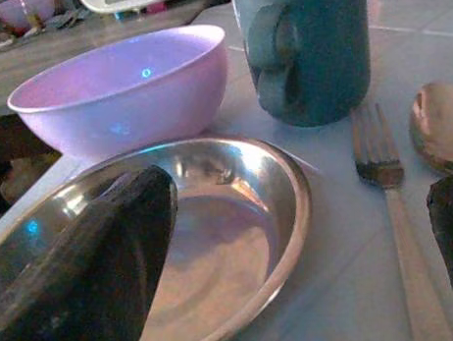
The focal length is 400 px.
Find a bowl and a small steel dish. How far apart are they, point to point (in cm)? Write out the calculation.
Bowl: at (140, 90), depth ≈ 20.6 cm
Small steel dish: at (245, 203), depth ≈ 19.8 cm
Offset in the image plane ≈ 8.0 cm
Depth offset = 20.6 - 19.8 = 0.8 cm
Straight-line distance = sqrt(offset in the image plane^2 + depth offset^2) = sqrt(8.0^2 + 0.8^2) = 8.0 cm
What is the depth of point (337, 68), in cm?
22.4
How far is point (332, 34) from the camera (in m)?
0.212
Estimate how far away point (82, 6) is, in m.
0.973
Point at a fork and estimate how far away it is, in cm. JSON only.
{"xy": [377, 164], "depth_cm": 19.9}
